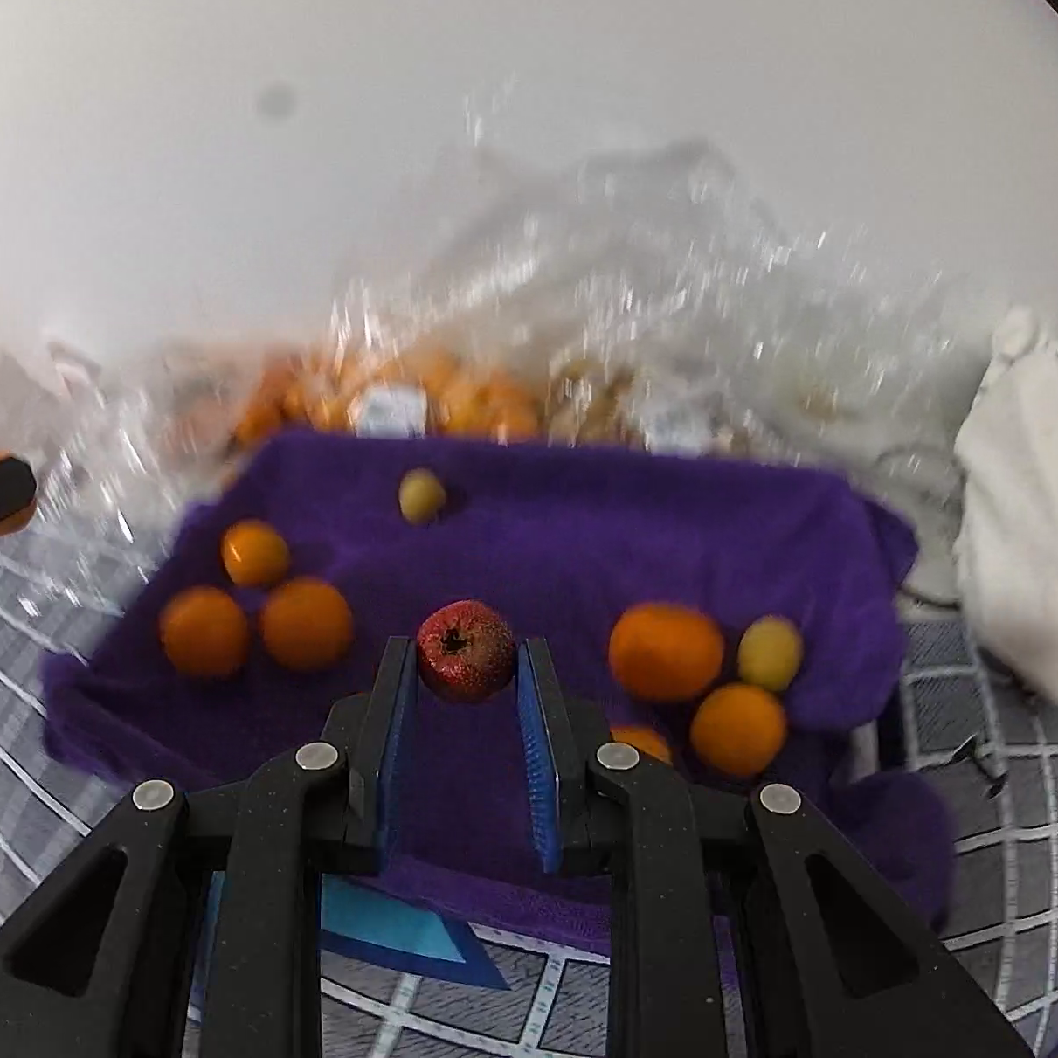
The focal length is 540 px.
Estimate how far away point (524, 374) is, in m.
0.340
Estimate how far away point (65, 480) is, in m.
0.333
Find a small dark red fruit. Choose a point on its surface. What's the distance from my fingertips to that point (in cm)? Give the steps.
Where the fingertips would meet: pixel (469, 666), depth ≈ 12.9 cm
Small dark red fruit: pixel (466, 650), depth ≈ 11.3 cm
Ahead = object depth - fingertip depth = 11.3 - 12.9 = -1.6 cm
Right of the fingertips ≈ -0.1 cm
Down from the fingertips ≈ -0.8 cm
Straight-line distance = √(ahead² + right² + down²) = √((-1.6)² + (-0.1)² + (-0.8)²) = 1.8 cm
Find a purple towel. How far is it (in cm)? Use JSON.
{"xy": [588, 535], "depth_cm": 25.9}
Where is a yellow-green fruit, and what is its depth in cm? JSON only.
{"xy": [771, 653], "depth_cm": 16.8}
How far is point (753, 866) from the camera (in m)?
0.057
